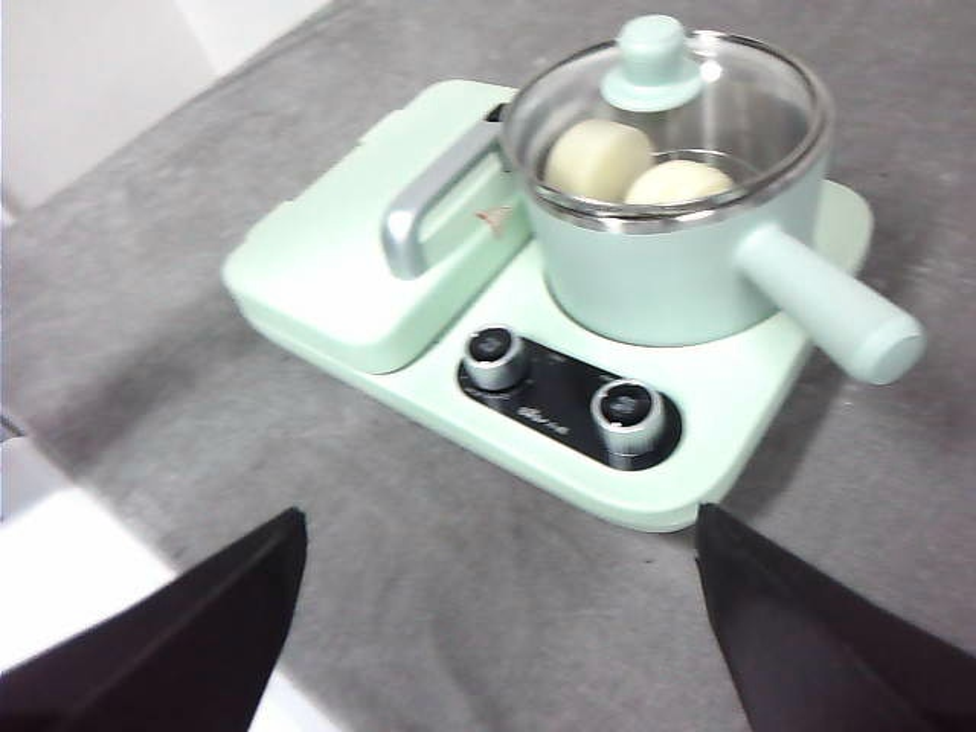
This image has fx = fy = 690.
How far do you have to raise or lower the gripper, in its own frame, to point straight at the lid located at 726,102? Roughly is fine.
7 cm up
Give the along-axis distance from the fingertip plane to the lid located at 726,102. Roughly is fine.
29 cm
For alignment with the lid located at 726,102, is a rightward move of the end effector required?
Yes
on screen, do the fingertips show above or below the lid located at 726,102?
Below
